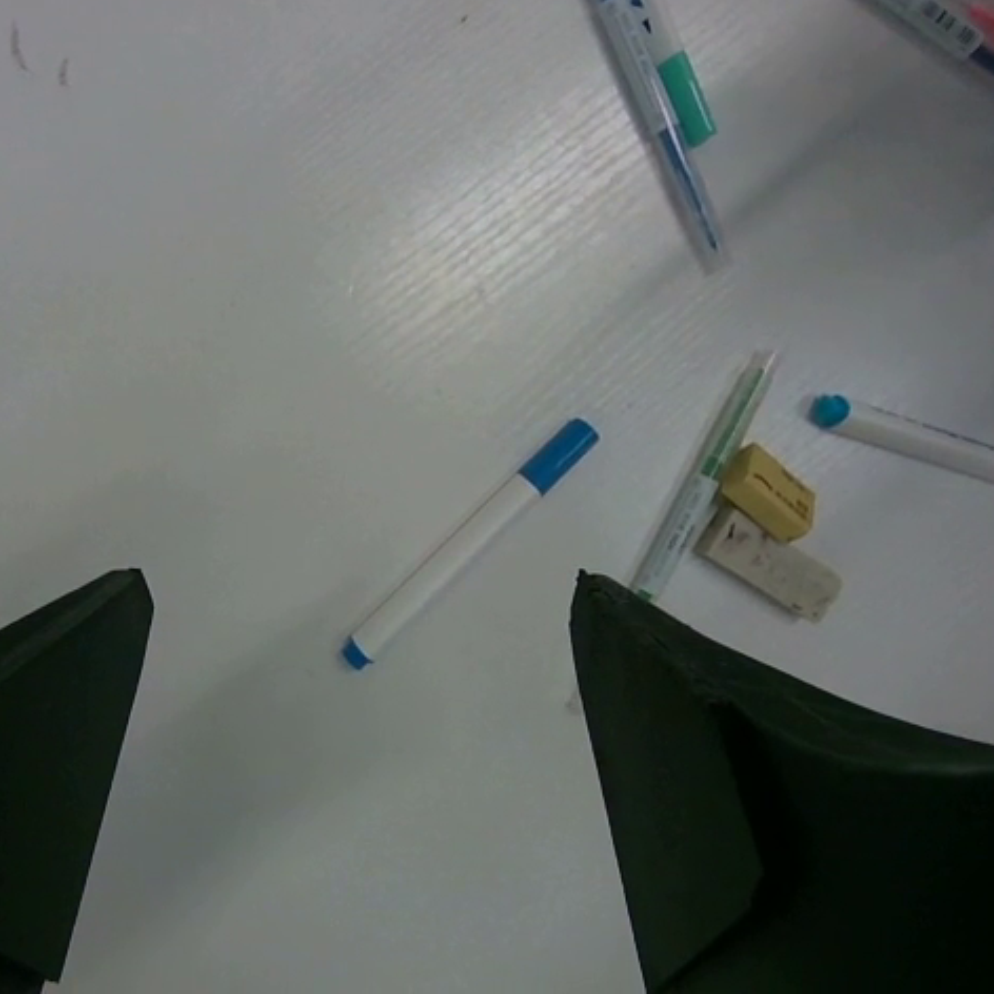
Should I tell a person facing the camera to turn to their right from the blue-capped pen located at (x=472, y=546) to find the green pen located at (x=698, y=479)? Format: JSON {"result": "no"}
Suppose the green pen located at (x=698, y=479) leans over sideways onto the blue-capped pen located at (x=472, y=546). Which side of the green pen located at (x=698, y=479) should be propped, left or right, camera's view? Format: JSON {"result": "left"}
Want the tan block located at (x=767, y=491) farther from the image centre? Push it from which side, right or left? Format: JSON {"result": "left"}
